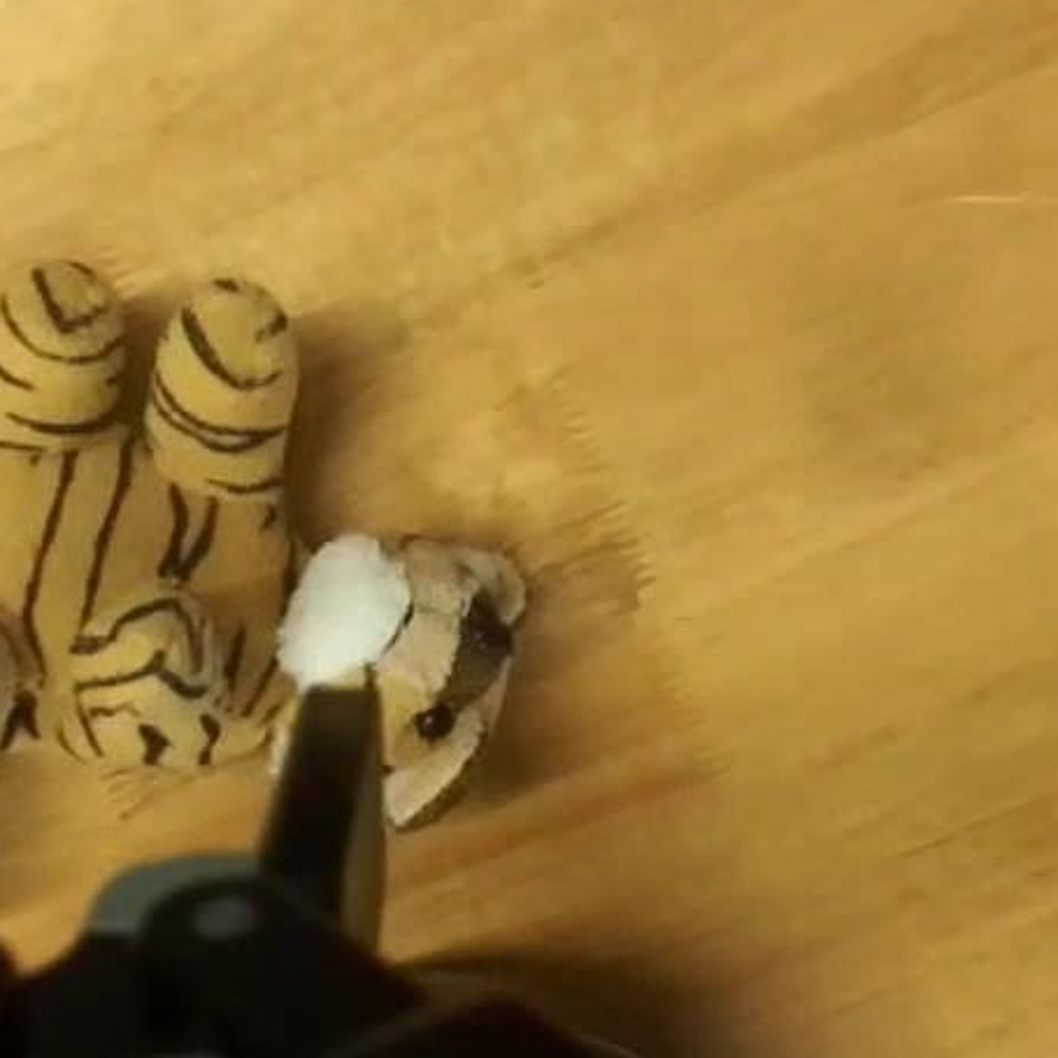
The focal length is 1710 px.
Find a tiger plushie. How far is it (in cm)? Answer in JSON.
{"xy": [108, 638], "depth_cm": 30.0}
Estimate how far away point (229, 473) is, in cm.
34.5
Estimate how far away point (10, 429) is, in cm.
34.3
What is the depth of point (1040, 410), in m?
0.39
